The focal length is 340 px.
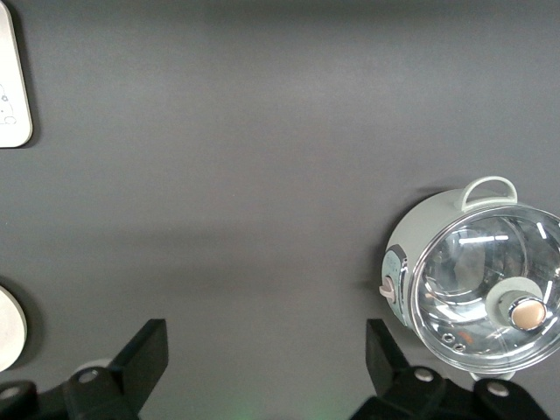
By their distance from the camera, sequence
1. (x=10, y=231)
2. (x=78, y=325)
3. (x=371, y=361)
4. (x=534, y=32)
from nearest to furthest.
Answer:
(x=371, y=361) < (x=534, y=32) < (x=10, y=231) < (x=78, y=325)

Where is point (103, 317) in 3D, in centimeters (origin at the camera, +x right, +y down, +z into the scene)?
(-32.0, 19.0, 60.3)

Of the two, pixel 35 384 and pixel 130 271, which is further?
pixel 35 384

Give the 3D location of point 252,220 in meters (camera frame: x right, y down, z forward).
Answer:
(-0.049, 0.014, 0.558)

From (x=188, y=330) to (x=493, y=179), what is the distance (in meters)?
0.538

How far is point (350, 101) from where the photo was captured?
0.515 meters

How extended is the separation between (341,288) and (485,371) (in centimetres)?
23.5

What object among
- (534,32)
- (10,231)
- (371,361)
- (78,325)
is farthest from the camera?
(78,325)

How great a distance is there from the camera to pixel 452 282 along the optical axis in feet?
1.794

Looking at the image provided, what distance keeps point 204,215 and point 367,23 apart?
1.264 feet

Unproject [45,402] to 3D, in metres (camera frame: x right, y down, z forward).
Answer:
(-0.073, 0.058, 0.103)

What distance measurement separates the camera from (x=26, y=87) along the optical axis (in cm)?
51.7

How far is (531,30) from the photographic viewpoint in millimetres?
490

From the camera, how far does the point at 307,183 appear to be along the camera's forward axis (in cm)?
54.4

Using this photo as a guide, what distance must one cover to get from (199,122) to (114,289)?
328mm

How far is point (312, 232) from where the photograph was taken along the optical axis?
1.843 ft

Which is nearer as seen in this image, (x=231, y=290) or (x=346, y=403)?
(x=231, y=290)

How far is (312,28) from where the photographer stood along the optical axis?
493 millimetres

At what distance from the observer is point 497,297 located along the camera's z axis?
16.39 inches

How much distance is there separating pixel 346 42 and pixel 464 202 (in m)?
0.284

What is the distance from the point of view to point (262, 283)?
583mm

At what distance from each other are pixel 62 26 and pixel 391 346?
615 millimetres

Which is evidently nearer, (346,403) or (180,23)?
(180,23)
